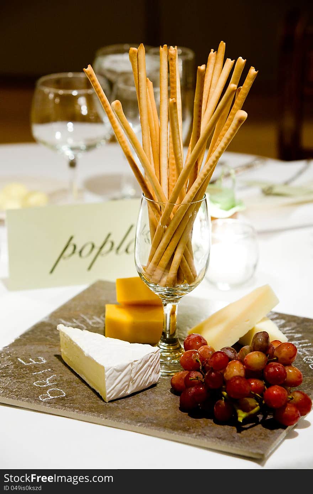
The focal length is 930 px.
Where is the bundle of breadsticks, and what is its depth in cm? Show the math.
Pixel: (166, 150)
Edges: (163, 284), (176, 47)
Size in pixels = sqrt((176 - 163)^2 + (284 - 47)^2) = 237 px
Actual size ≈ 20.8 cm
Distance = focal length * actual size / size in pixels = 930 * 20.8 / 237 = 81.6 cm
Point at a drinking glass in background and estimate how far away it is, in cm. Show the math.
Pixel: (68, 119)
Edges: (62, 73), (78, 198)
Size in pixels = sqrt((78 - 62)^2 + (198 - 73)^2) = 126 px
Actual size ≈ 16.6 cm
Distance = focal length * actual size / size in pixels = 930 * 16.6 / 126 = 122.5 cm
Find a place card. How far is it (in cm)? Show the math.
Pixel: (72, 243)
Edges: (8, 254), (135, 231)
Size in pixels = sqrt((135 - 8)^2 + (254 - 231)^2) = 129 px
Actual size ≈ 14.8 cm
Distance = focal length * actual size / size in pixels = 930 * 14.8 / 129 = 106.7 cm
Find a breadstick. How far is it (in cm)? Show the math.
Pixel: (189, 167)
Edges: (149, 260), (232, 84)
Size in pixels = sqrt((232 - 149)^2 + (260 - 84)^2) = 195 px
Actual size ≈ 16.3 cm
Distance = focal length * actual size / size in pixels = 930 * 16.3 / 195 = 77.7 cm
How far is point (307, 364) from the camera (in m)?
0.860
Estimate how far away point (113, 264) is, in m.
1.086
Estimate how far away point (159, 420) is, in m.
0.766
